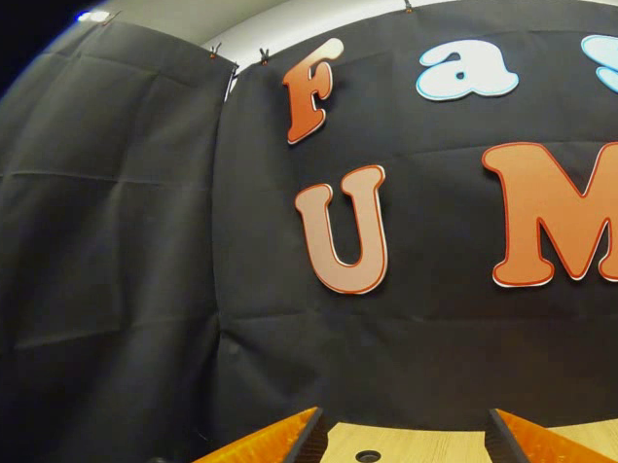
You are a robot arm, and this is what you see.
Q: The point at <238, 153> closer than 55 centimetres to the lens?
A: No
Q: which of the point at <402, 223> and the point at <321, 218> does the camera see from farther away
A: For the point at <402, 223> versus the point at <321, 218>, the deeper object is the point at <321, 218>.
Q: I need to know if the point at <598, 385> is closer than 83 centimetres to the camera.
A: Yes
Q: Assess if the point at <483, 267> is at a larger distance from the camera than the point at <304, 272>.
A: No
